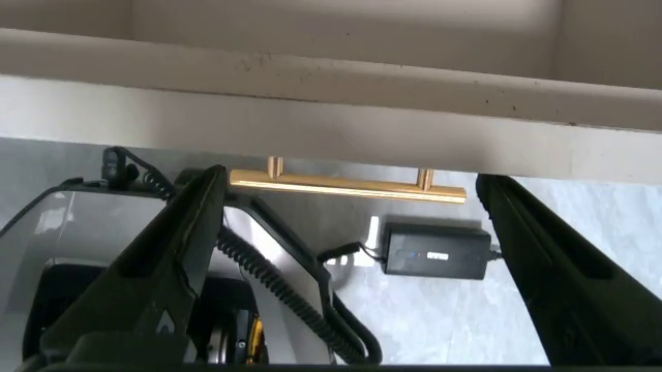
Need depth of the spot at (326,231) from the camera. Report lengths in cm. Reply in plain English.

Measured from the camera, the spot at (326,231) is 65.4 cm away.

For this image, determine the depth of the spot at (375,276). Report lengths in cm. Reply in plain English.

From where the picture was taken, the spot at (375,276) is about 65.4 cm away.

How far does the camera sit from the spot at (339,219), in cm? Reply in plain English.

The z-distance from the camera to the spot at (339,219) is 64.9 cm.

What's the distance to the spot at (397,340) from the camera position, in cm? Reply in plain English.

From where the picture was taken, the spot at (397,340) is about 69.3 cm away.

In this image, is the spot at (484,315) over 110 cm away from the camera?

No.

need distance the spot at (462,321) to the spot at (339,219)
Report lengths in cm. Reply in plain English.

A string stretched from the spot at (462,321) to the spot at (339,219) would measure 33.0 cm.

